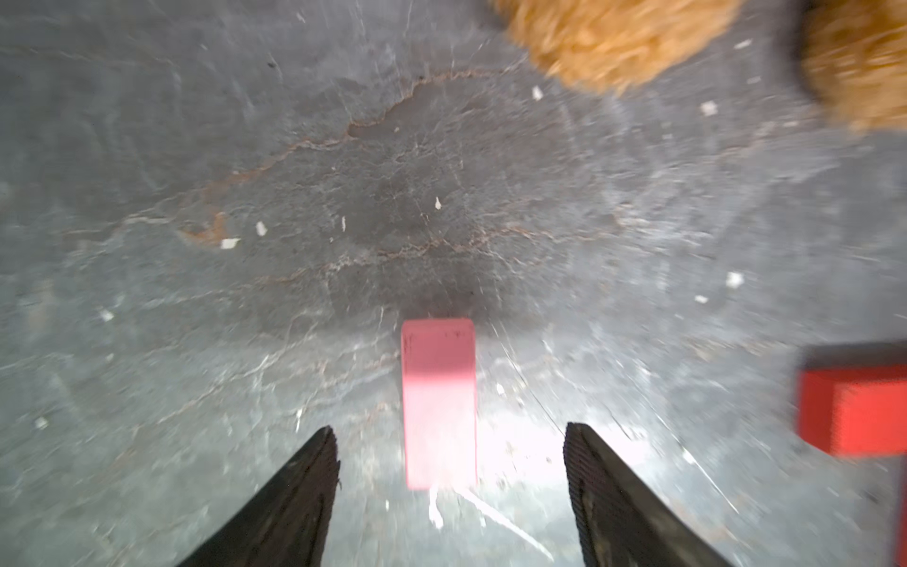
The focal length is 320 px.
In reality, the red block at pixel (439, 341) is 2.8 centimeters wide.
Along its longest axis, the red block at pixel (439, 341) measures 6.2 centimeters.
